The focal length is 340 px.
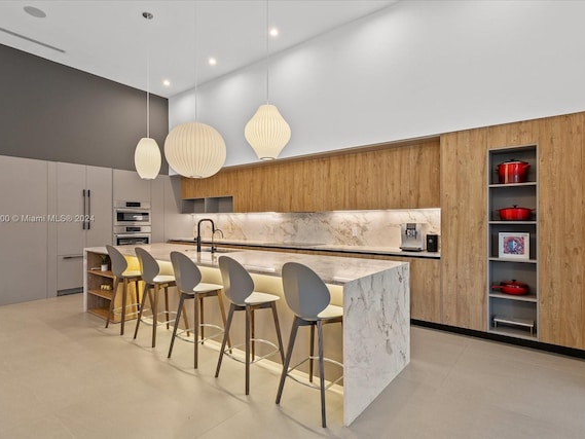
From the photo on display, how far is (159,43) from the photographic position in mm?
5118

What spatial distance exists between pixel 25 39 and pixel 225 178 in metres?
3.58

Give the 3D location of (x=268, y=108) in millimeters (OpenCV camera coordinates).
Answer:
(-241, -1131, 3443)

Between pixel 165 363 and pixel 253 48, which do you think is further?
pixel 253 48

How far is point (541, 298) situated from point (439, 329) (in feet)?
3.53

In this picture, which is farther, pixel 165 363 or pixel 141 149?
pixel 141 149

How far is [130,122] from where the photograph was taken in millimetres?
6682

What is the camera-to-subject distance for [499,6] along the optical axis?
11.5 ft

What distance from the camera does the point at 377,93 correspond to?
14.4 ft

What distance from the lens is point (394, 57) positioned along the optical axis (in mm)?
4233

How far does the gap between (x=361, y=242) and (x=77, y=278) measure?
4.78 meters

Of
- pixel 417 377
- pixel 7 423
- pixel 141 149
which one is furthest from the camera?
pixel 141 149

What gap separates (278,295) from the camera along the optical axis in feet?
9.78

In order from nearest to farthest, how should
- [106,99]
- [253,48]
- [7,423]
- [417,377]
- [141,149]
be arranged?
[7,423], [417,377], [141,149], [253,48], [106,99]

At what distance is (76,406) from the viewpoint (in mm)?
2326

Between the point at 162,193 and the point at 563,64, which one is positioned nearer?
the point at 563,64

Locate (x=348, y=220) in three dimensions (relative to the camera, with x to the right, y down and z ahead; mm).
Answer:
(861, 17, 5248)

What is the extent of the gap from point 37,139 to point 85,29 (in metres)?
1.97

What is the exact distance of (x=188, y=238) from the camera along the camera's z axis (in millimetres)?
7637

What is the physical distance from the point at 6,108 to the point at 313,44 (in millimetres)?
4733

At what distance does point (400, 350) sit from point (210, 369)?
1.61 meters

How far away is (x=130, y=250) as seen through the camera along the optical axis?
416cm

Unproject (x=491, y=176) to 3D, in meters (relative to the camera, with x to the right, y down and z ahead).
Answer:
(2.19, -0.47, 3.71)
